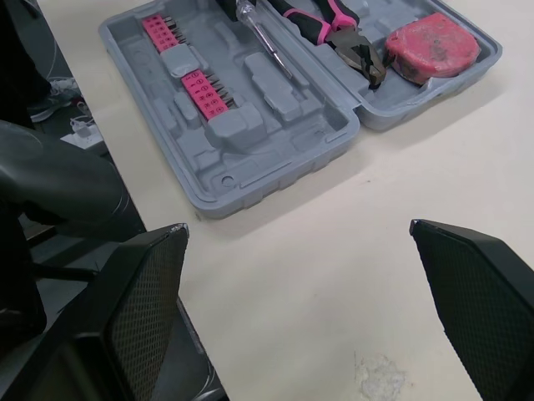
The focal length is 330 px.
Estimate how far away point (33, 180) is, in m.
0.316
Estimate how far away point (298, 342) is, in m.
0.177
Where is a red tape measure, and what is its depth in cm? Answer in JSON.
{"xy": [431, 46], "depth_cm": 23.5}
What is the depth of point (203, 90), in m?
0.229
